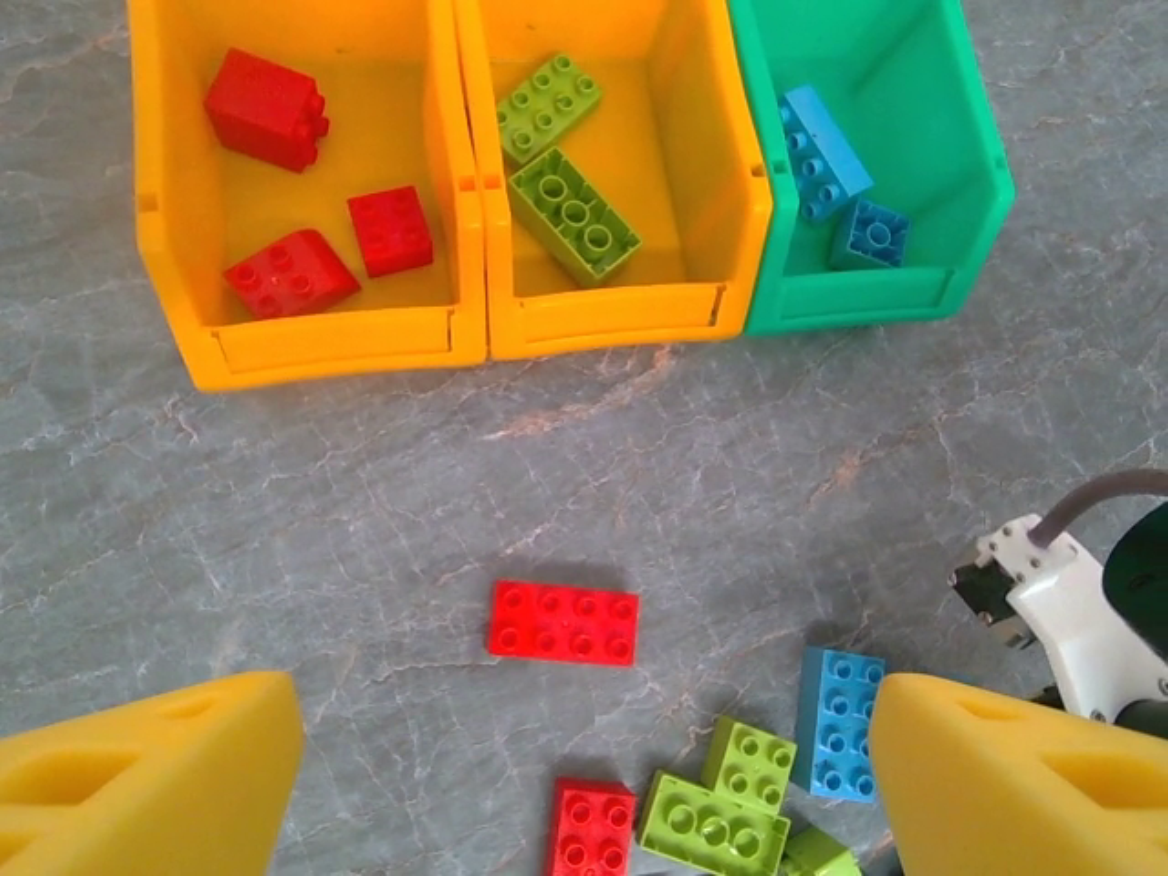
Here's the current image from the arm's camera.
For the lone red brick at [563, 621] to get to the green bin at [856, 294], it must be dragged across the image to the right.
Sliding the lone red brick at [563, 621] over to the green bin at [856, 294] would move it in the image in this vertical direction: up.
